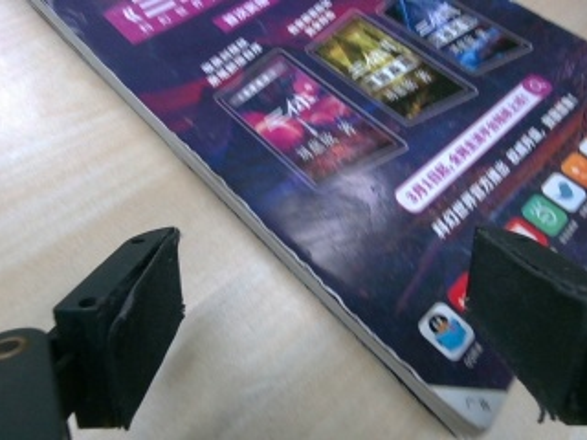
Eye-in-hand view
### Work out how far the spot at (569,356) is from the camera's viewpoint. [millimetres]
roughly 62 mm

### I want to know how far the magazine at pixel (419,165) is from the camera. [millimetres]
roughly 142 mm

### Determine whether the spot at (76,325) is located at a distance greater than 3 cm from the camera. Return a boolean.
true

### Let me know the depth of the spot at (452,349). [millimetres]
roughly 108 mm

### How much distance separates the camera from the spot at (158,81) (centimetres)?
roughly 15.3 cm

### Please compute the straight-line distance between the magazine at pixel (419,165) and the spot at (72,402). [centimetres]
roughly 12.3 cm

